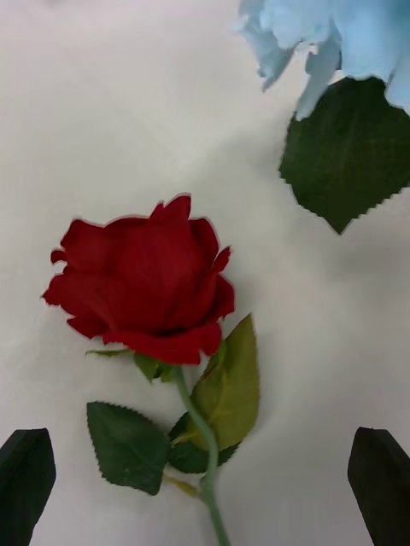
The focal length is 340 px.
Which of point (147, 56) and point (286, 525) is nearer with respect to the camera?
point (286, 525)

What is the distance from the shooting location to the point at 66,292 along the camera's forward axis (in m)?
0.14

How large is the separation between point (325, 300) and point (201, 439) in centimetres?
11.9

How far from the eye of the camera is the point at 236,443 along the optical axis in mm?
170

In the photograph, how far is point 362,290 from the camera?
0.23 metres

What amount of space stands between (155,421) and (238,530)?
0.07m

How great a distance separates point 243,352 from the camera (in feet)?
0.54

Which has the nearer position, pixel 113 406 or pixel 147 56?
pixel 113 406

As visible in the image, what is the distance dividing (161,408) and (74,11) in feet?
0.94

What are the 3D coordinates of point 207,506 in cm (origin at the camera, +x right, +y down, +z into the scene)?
(0.3, 12.2, 17.3)

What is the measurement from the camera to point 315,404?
20.2 centimetres

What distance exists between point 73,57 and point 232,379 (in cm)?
24.2

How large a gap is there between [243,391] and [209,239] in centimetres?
7.8

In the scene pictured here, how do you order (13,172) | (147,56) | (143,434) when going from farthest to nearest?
(147,56), (13,172), (143,434)

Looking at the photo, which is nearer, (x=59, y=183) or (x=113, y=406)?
(x=113, y=406)

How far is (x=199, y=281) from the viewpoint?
6.07 inches

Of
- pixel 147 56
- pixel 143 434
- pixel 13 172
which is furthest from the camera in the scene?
pixel 147 56

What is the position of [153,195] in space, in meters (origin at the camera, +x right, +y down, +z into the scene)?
(-0.032, -0.050, 0.218)

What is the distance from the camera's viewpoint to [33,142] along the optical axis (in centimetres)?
21.0

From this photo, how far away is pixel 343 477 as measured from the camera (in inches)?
7.63

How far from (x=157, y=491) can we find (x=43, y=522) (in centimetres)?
5.5

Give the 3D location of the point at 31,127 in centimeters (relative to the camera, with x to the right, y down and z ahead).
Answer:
(-11.0, -9.4, 21.2)

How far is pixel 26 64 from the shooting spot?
22.5 cm
